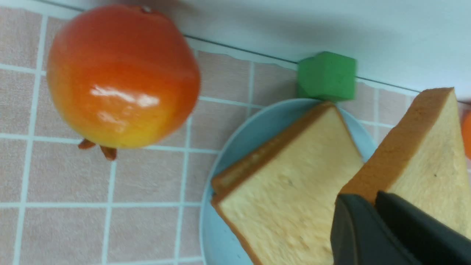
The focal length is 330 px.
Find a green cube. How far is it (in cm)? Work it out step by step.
Position in the image: (327, 75)
Endpoints: (296, 73), (355, 79)
Span in pixels = sqrt((355 - 296)^2 + (79 - 73)^2) = 59 px
True span ≈ 5.0 cm
Distance from the camera = focal length * true span / span in pixels = 330 * 5.0 / 59 = 28.0 cm
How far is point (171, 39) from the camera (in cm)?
17.9
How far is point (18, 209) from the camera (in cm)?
20.2
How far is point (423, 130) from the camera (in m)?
0.143
